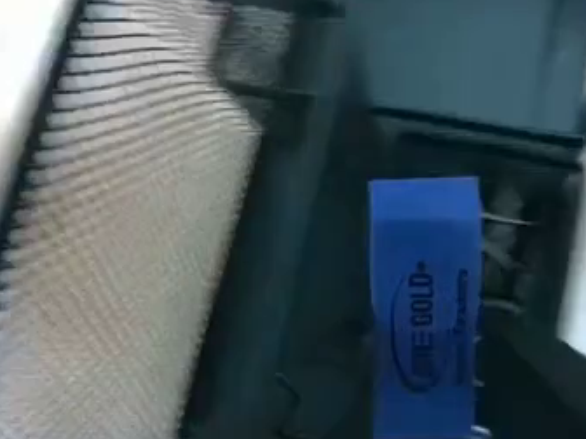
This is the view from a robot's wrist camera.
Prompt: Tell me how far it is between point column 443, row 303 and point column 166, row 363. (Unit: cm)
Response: 14.3

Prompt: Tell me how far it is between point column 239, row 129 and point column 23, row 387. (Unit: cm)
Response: 13.1

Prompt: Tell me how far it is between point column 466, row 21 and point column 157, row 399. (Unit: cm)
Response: 18.7

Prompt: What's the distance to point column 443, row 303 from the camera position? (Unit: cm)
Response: 10.2

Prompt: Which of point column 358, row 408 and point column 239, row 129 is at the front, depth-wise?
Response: point column 358, row 408

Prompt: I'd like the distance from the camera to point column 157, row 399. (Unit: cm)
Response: 21.5

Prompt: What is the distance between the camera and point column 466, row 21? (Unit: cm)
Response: 21.9

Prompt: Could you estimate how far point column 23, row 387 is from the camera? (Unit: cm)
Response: 23.4

